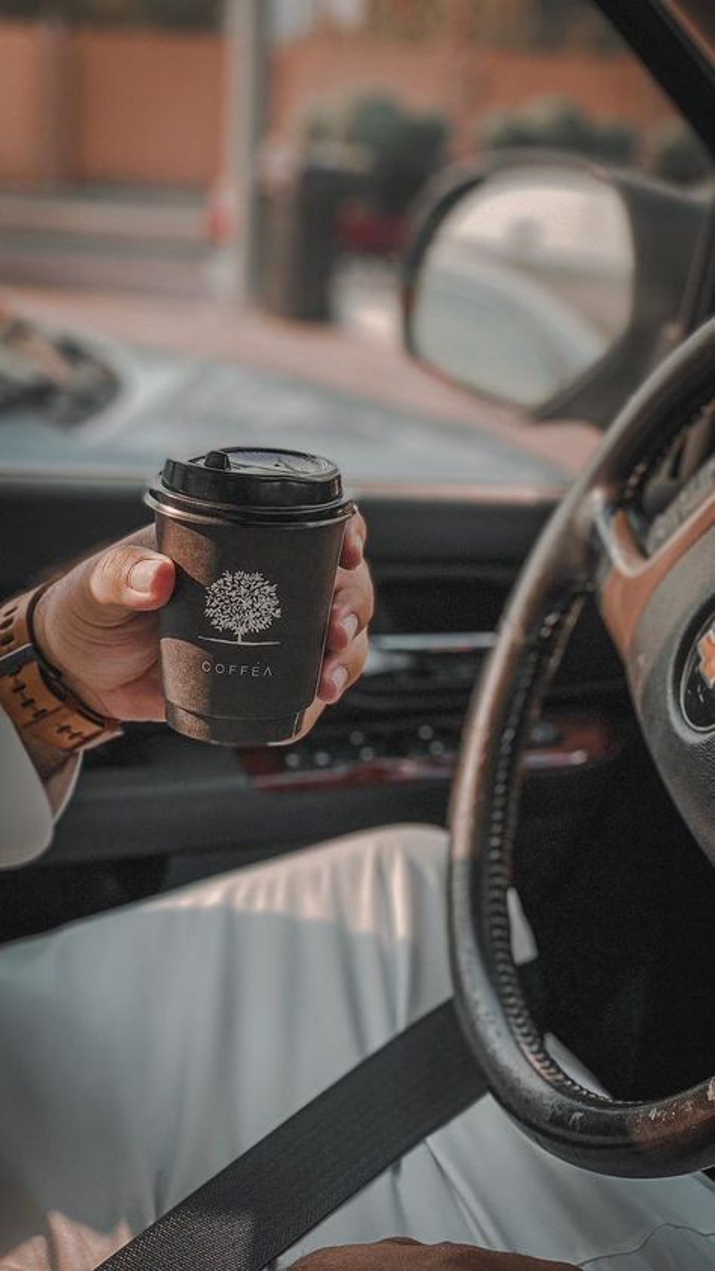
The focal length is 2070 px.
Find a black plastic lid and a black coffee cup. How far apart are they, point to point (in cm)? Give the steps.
Black plastic lid: at (254, 479), depth ≈ 81.0 cm
Black coffee cup: at (246, 589), depth ≈ 82.5 cm
Offset in the image plane ≈ 4.3 cm
Depth offset = 82.5 - 81.0 = 1.5 cm
Total distance = √(offset in the image plane² + depth offset²) = √(4.3² + 1.5²) = 4.6 cm
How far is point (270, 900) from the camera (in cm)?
119.4
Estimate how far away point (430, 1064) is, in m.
1.092
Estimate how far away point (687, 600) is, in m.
0.979
